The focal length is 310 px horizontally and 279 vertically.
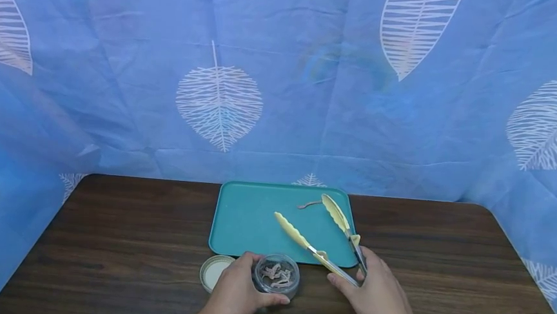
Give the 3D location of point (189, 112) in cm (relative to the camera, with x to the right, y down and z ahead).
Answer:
(-17.5, -9.6, 58.3)

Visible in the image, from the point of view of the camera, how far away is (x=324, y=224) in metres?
0.729

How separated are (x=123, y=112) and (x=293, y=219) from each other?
0.450m

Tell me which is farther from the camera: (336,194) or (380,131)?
(336,194)

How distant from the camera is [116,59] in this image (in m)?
0.473

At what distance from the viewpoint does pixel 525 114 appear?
0.628 m

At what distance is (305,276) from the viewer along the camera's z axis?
632 mm

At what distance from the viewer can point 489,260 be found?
0.692m

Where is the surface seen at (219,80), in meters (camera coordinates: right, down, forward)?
(-0.104, -0.149, 0.534)

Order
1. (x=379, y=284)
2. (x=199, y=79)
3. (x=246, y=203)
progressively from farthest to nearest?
(x=246, y=203), (x=199, y=79), (x=379, y=284)

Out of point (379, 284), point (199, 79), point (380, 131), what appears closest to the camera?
point (379, 284)

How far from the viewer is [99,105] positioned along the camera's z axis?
54.3 centimetres

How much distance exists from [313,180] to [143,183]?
439 mm

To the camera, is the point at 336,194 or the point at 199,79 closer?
the point at 199,79

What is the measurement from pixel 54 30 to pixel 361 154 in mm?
602

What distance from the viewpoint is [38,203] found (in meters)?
0.581

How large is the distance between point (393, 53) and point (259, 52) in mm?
200

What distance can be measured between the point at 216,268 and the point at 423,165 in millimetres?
476

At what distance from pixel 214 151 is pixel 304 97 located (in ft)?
0.794

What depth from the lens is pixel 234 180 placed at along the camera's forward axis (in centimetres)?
75.2

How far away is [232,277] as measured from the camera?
0.492 meters

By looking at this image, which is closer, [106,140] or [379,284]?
[379,284]

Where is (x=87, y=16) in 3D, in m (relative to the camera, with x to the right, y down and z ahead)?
(-0.277, -0.228, 0.414)
